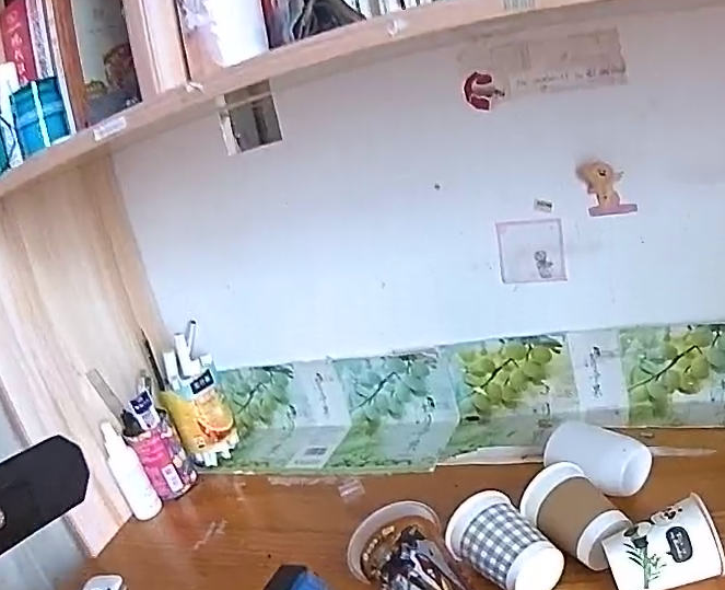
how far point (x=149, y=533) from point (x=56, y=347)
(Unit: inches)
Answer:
I'd say 10.1 in.
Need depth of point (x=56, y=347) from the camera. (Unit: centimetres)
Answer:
The camera is 78.8 cm from point (x=56, y=347).
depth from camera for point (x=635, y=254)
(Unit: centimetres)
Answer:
It's about 65.5 cm away.
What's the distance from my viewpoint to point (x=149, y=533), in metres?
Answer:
Around 0.795 m.
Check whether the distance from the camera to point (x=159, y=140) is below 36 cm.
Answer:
no
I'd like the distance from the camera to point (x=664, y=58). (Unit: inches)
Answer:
The depth is 22.6 in.
